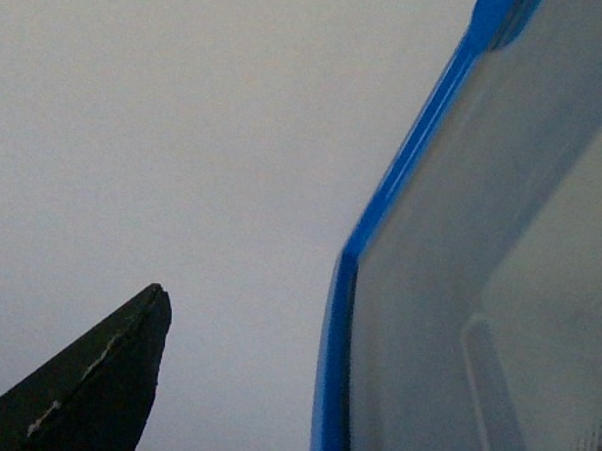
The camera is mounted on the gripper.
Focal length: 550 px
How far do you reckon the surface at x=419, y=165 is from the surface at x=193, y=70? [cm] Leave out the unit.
21.7
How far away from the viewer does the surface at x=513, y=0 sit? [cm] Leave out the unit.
37.3
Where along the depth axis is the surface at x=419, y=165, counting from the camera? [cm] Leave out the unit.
44.4
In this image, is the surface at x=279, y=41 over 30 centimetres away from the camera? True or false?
true
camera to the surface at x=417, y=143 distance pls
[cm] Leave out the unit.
47.2
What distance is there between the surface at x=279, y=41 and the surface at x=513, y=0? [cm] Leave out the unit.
19.2
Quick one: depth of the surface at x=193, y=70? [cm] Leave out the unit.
48.7
